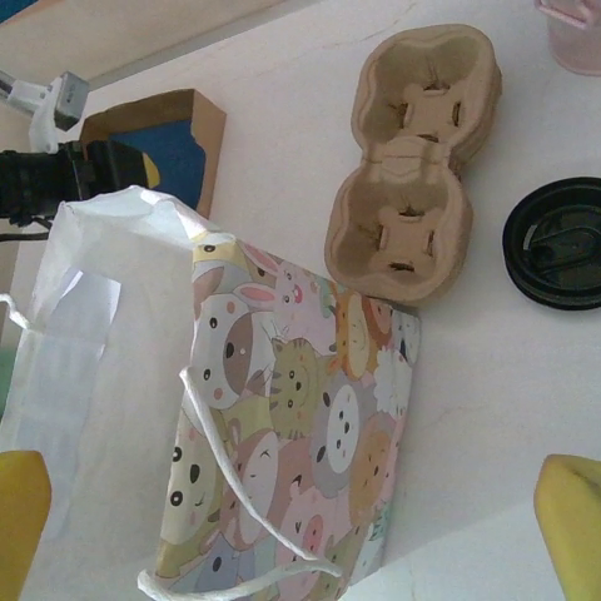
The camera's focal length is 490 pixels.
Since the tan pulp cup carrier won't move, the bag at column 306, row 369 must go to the right in the image to meet it.
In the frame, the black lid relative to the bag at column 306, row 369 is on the right.
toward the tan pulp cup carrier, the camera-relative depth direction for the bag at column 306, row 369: farther
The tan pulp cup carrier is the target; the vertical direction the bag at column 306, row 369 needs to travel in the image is up.
